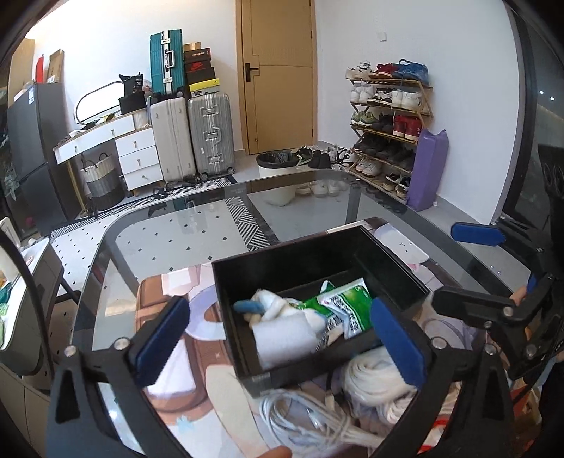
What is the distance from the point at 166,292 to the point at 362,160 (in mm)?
1925

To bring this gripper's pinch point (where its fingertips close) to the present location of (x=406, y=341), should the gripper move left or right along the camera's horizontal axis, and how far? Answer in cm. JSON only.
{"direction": "right", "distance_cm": 5.0}

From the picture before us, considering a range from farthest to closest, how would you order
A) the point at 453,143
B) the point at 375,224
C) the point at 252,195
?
1. the point at 453,143
2. the point at 252,195
3. the point at 375,224

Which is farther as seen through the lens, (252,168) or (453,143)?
(252,168)

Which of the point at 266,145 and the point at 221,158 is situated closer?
the point at 221,158

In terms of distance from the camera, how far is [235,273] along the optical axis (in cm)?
21.4

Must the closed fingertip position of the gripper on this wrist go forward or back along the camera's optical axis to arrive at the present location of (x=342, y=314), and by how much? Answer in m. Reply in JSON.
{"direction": "forward", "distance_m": 0.079}

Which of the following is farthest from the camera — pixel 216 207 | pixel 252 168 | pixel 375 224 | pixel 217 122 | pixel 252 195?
pixel 252 168

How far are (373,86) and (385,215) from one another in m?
1.46

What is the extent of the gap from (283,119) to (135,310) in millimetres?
2452

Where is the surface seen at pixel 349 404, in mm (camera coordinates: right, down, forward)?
(63, 156, 145)

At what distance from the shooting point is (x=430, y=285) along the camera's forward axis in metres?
0.25

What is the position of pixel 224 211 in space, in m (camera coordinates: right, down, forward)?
(-0.125, -0.049, 0.462)

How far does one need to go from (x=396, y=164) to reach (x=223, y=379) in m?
1.60

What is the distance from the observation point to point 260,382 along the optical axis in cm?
12.9

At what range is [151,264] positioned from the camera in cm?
31.1

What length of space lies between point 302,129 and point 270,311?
257.4cm

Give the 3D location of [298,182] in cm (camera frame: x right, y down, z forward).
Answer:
(5.0, -14.5, 59.7)

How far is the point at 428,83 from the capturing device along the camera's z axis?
94.4 cm

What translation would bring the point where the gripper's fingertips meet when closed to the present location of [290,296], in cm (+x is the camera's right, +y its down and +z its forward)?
(1.1, 3.9, 12.0)

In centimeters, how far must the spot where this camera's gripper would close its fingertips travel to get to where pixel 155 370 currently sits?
8.7

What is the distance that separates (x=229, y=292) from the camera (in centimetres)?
22.3

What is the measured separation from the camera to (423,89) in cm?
92.8

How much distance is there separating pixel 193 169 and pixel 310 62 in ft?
5.89

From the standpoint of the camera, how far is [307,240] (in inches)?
8.94

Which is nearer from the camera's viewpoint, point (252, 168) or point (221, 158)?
point (221, 158)

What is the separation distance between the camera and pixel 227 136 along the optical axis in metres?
1.63
